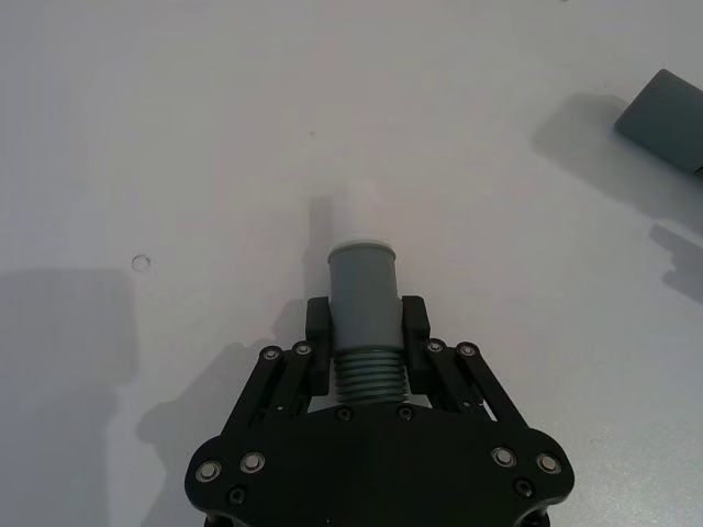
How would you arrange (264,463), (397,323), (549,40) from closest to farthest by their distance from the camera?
(264,463)
(397,323)
(549,40)

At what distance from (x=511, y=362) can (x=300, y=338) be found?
0.09 meters

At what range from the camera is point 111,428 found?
156 mm

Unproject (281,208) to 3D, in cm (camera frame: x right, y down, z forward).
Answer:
(-3.0, -2.5, 18.9)

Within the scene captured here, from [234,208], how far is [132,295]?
5.4 centimetres

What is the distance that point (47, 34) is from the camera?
7.90 inches

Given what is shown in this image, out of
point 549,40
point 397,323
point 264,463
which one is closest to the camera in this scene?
point 264,463

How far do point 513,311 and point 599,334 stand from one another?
1.60 inches

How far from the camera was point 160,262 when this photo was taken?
176 mm

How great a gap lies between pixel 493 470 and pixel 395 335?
0.199ft

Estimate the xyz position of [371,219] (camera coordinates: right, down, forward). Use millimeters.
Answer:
(10, -21, 194)

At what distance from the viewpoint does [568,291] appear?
0.642 ft

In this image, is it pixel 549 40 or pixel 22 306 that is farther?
pixel 549 40

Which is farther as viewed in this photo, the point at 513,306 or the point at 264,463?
the point at 513,306

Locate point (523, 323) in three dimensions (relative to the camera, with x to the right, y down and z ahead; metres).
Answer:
(0.076, 0.025, 0.188)

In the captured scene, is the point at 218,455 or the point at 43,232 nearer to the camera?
the point at 218,455

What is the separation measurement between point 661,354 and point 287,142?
0.19m

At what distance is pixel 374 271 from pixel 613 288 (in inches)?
4.68

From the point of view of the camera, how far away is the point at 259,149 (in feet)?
0.64

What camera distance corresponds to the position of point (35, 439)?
5.92 inches

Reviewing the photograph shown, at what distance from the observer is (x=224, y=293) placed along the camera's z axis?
0.18 meters

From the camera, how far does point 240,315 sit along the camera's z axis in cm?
17.6

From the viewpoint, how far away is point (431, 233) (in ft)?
0.64
